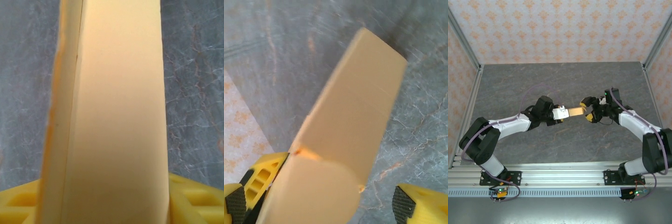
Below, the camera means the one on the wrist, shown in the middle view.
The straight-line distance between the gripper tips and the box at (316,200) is 0.2 in.
